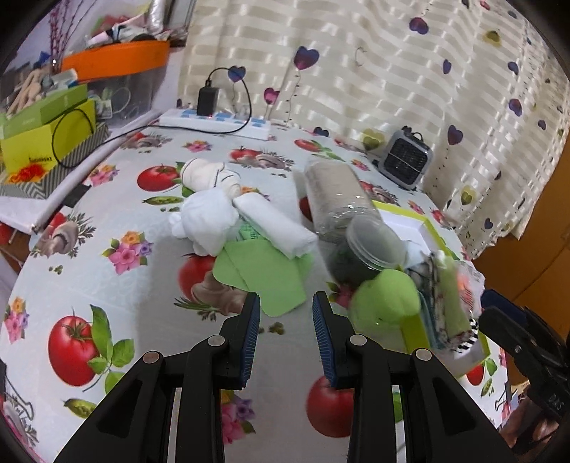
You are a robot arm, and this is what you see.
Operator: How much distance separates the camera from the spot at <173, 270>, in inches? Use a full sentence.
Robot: The spot at <173, 270> has a depth from the camera of 7.5 in.
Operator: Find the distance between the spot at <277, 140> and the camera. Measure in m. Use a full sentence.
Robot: The range from the camera to the spot at <277, 140> is 0.458 m.
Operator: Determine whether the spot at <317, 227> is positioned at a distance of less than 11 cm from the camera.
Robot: Nope.
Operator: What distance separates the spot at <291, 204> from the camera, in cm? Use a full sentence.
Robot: The estimated depth of the spot at <291, 204> from the camera is 30.7 cm.
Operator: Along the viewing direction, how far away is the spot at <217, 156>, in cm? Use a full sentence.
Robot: Measured from the camera, the spot at <217, 156> is 34.6 cm away.
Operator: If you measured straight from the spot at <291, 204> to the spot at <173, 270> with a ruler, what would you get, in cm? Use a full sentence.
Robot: A string stretched from the spot at <291, 204> to the spot at <173, 270> would measure 18.2 cm.
